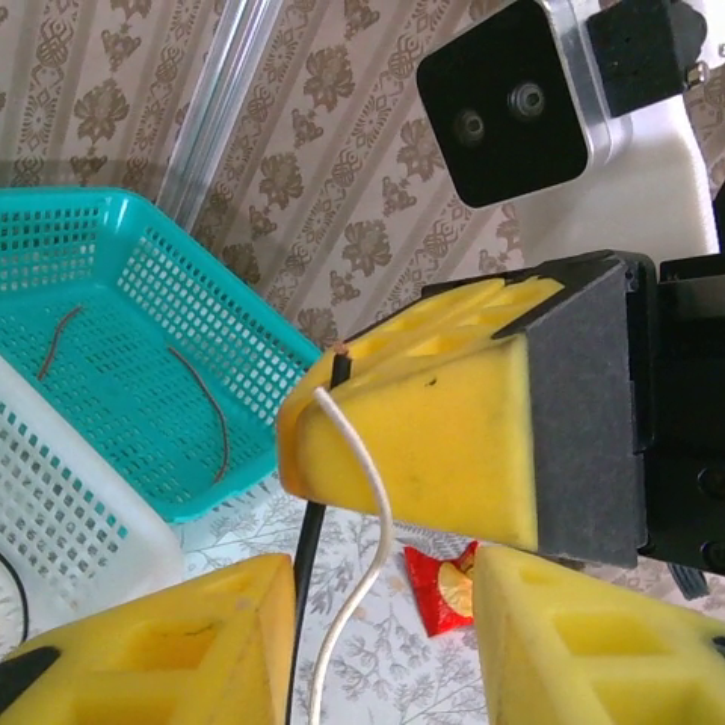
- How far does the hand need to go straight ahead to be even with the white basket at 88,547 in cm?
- 20.6 centimeters ahead.
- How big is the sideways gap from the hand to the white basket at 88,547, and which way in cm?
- 17.9 centimeters left, approximately.
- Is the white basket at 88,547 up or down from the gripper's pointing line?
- You'd move down.
